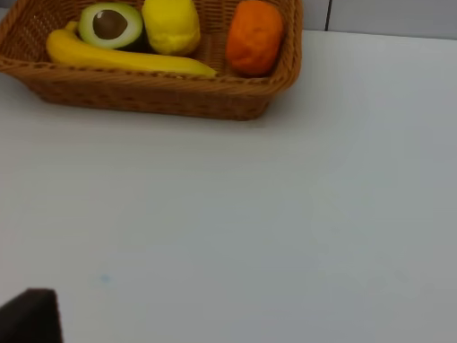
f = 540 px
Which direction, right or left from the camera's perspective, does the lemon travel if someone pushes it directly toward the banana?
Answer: Left.
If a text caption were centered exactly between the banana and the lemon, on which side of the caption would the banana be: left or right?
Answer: Left.
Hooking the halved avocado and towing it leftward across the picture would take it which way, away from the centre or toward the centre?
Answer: Away from the centre.
